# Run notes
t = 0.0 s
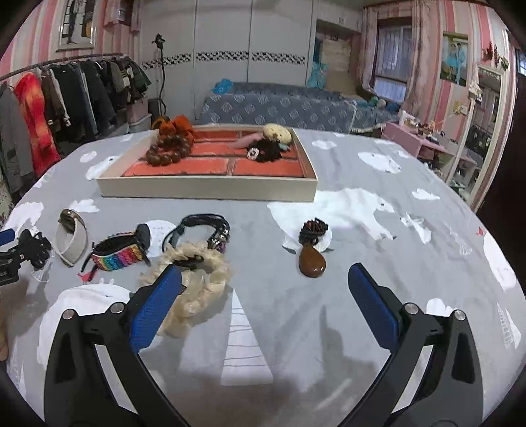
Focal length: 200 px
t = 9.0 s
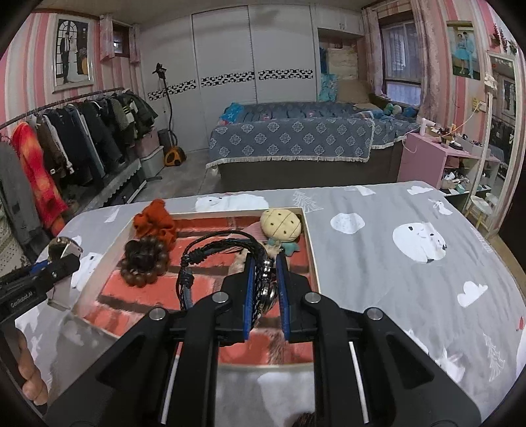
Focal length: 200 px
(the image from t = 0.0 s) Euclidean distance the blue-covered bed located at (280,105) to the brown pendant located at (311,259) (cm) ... 156
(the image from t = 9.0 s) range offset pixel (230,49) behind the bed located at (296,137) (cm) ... 108
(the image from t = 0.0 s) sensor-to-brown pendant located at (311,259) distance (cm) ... 18
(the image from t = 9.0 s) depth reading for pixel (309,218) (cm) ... 36
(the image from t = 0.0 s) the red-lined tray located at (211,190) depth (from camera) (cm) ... 26
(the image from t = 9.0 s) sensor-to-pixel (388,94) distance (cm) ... 253
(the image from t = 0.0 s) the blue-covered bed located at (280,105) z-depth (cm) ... 147
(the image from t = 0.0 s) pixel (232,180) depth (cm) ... 25
